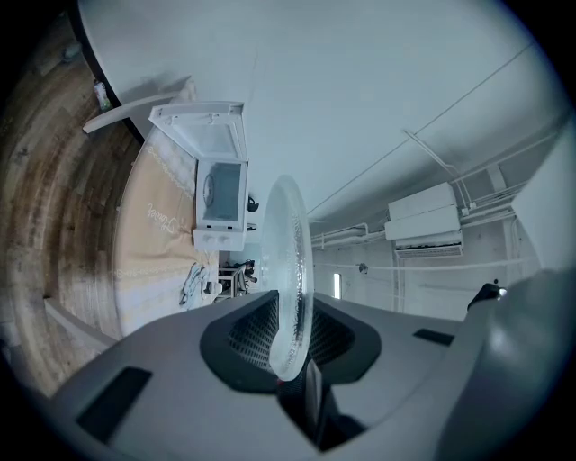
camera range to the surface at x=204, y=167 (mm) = 545
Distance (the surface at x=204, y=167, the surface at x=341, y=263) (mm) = 4157
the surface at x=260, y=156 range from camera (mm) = 1093
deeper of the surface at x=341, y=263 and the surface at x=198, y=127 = surface at x=341, y=263
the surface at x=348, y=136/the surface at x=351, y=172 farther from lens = surface at x=351, y=172
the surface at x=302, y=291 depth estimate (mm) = 91
